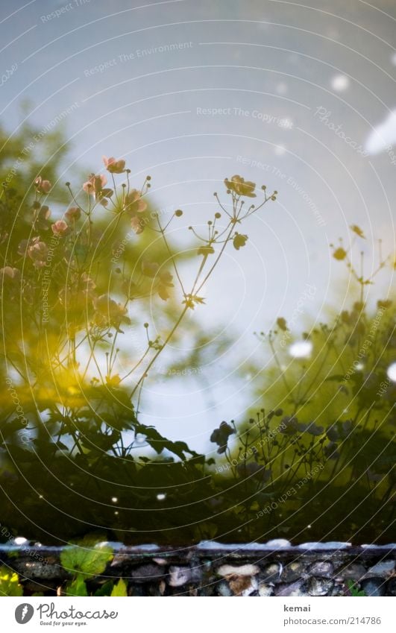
Depth estimate for the green plant near (89, 568), please.
(1) 46 centimetres
(2) 82 centimetres
(3) 14 centimetres
(4) 26 centimetres
(2) 82 centimetres
How far away from the viewer does the stone near (39, 569) sit?
(1) 82 centimetres
(2) 42 centimetres
(3) 21 centimetres
(1) 82 centimetres
How distant is the stone near (39, 569) from the green plant near (89, 568)?
(1) 6 centimetres
(2) 9 centimetres
(1) 6 centimetres
What distance separates the green leaf near (86, 558) from the camera?
(1) 41 centimetres
(2) 166 centimetres
(3) 20 centimetres
(4) 82 centimetres
(4) 82 centimetres
